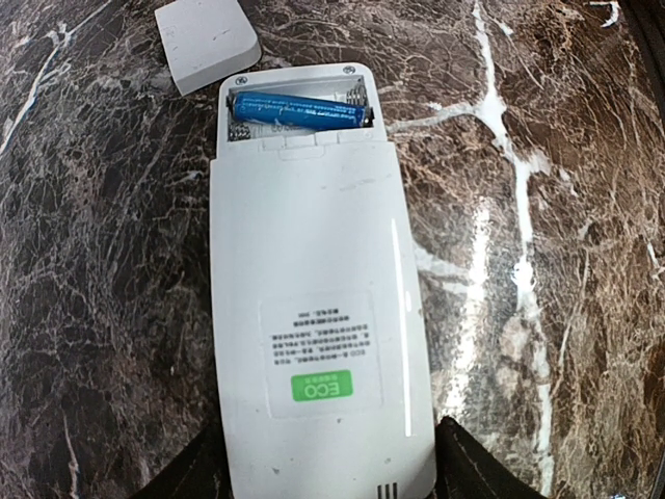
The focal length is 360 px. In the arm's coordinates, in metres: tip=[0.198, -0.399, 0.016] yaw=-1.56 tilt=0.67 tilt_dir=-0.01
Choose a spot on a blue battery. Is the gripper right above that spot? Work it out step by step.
Blue battery: pixel (319, 114)
Spot straight below the gripper: (332, 439)
Error right in the picture ~ -0.002 m
Error up in the picture ~ 0.095 m
Picture right, in the arm's axes = (cos(yaw), sin(yaw)) = (cos(-1.56), sin(-1.56)) = (0.011, -1.000)
Picture up, in the arm's axes = (-sin(yaw), cos(yaw)) = (1.000, 0.011)
Move = error right * picture right + error up * picture up = -0.002 * (0.011, -1.000) + 0.095 * (1.000, 0.011) = (0.095, 0.003) m
Target = tip + move = (0.198, -0.399) + (0.095, 0.003) = (0.293, -0.396) m
Distance to move = sqrt(0.095**2 + 0.003**2) = 0.095 m
Lined up (within 0.02 m)? 0.095 >= 0.02, so no
